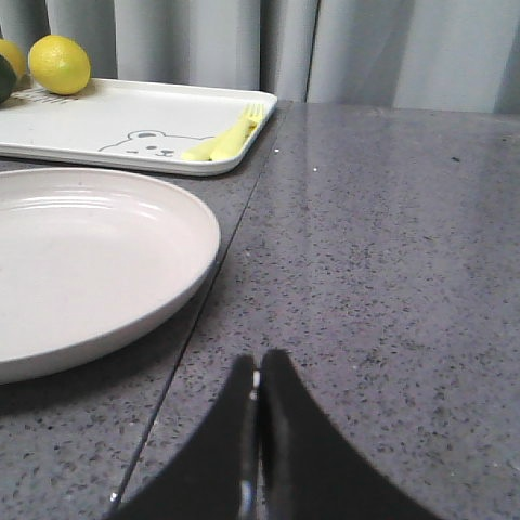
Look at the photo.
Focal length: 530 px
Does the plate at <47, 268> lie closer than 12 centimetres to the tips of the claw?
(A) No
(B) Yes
A
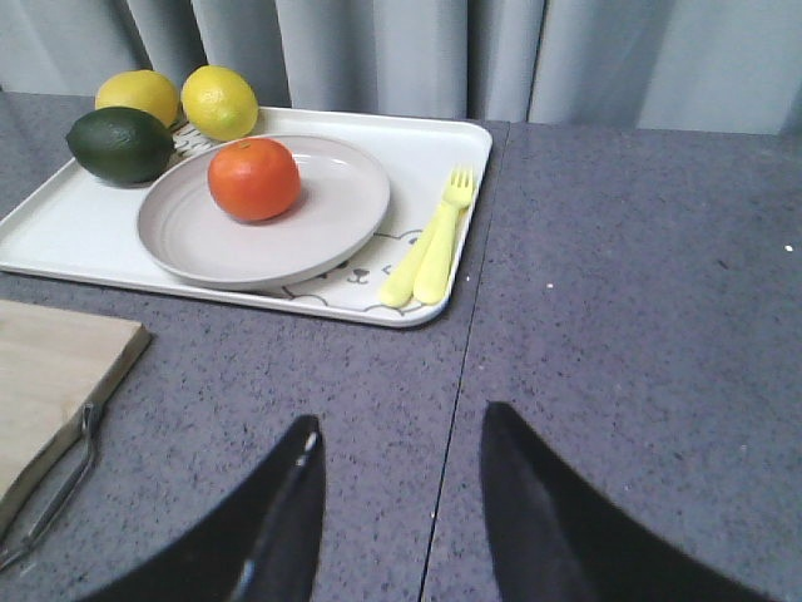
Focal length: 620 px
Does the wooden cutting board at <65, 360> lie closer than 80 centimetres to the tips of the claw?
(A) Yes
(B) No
A
